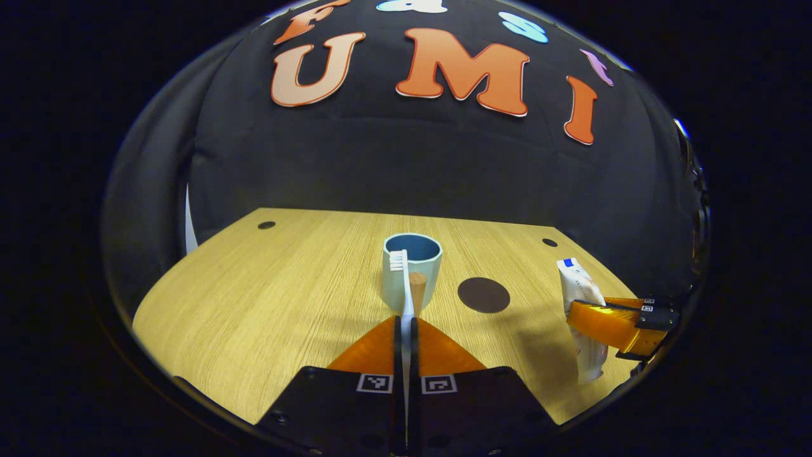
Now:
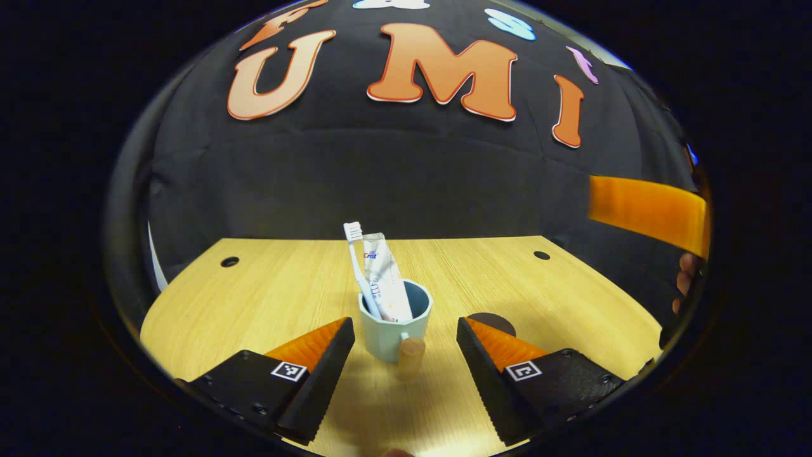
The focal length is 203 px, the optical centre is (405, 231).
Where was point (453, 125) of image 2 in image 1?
[470, 119]
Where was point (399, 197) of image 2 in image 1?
[421, 178]
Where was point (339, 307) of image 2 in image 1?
[360, 261]
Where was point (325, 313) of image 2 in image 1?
[347, 264]
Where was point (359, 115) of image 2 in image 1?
[389, 107]
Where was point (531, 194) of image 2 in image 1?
[543, 185]
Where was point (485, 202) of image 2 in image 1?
[499, 188]
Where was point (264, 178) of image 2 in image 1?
[304, 157]
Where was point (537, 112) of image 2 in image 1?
[549, 110]
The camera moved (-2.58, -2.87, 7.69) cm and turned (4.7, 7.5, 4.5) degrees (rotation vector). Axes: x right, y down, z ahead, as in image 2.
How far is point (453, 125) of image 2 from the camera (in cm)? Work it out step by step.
In image 1: (470, 119)
Lens distortion: too large to triangulate
Depth ≈ 42.1 cm
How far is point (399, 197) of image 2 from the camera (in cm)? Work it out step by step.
In image 1: (421, 178)
Lens distortion: too large to triangulate
Depth ≈ 50.8 cm
